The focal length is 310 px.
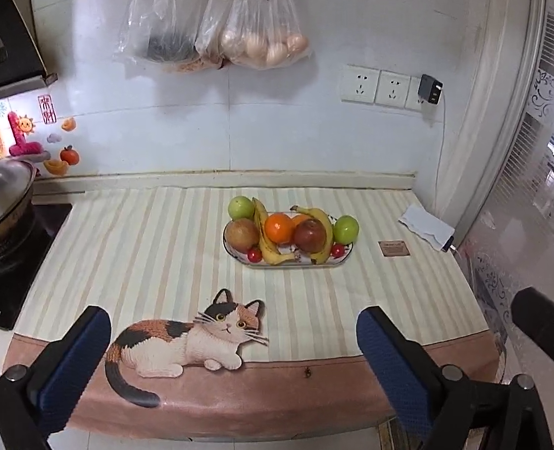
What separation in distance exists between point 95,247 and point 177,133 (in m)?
0.339

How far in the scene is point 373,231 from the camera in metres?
0.729

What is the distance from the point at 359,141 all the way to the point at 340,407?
2.063 ft

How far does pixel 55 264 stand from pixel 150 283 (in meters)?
0.247

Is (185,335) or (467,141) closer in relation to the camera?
(185,335)

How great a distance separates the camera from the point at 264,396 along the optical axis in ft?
1.377

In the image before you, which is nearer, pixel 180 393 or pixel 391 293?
pixel 180 393

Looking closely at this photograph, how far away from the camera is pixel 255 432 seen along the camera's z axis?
0.459 meters

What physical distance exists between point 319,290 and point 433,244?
0.348 metres

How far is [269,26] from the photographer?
0.480m

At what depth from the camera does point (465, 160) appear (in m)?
0.674

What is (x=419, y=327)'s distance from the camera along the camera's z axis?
53.4 cm

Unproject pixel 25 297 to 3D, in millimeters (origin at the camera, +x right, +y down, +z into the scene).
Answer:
(-524, 161, 468)

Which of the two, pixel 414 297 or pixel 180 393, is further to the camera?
pixel 414 297

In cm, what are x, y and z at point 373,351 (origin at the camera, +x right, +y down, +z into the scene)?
(3.7, 4.7, 10.4)

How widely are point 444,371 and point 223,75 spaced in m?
0.673

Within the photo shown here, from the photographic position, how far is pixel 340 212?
2.521ft

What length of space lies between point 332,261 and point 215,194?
0.352 metres

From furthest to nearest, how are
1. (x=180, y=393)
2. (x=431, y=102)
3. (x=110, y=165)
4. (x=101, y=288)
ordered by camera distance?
(x=110, y=165)
(x=431, y=102)
(x=101, y=288)
(x=180, y=393)

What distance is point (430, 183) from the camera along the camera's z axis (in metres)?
0.825

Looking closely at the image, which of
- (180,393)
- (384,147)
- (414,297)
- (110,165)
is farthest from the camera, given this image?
(384,147)

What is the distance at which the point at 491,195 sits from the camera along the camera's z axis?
0.696 metres

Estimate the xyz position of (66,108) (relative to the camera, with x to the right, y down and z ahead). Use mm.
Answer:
(-513, -295, 581)
